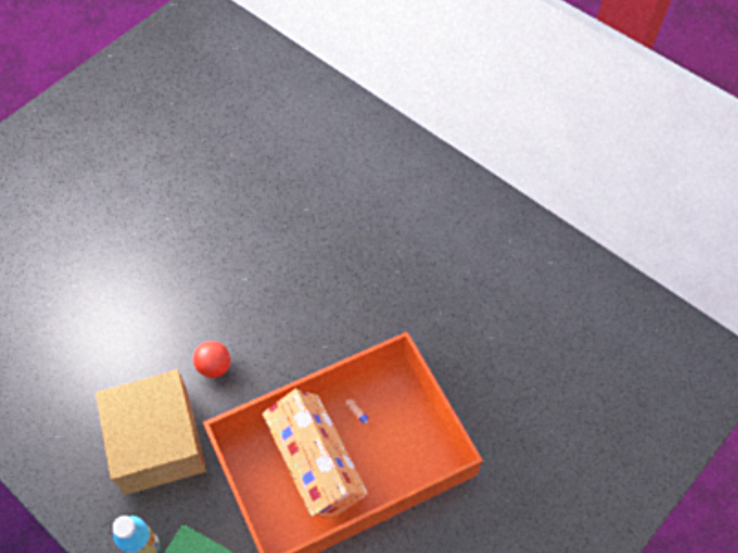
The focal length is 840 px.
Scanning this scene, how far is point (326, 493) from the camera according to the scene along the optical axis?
4.274 ft

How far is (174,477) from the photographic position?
1.388 m

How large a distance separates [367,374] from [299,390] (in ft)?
0.534

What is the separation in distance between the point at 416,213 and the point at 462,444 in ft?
1.645

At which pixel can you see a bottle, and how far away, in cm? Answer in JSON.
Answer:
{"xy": [136, 539], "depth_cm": 124.2}

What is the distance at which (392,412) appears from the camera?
4.804ft

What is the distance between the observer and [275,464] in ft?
4.642

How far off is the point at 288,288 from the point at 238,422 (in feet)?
0.959

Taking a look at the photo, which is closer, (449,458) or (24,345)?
(449,458)

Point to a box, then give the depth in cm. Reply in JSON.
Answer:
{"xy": [314, 455], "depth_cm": 133.1}

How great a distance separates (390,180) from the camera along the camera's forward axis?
5.678 feet

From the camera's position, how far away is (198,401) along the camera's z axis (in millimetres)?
1477

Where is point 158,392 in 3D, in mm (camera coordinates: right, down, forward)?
(-352, 194, 1391)

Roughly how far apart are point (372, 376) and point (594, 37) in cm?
66.1

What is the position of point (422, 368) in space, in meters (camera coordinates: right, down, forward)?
(0.091, 0.160, 1.448)

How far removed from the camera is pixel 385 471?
1.409m

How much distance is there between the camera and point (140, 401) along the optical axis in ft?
4.534
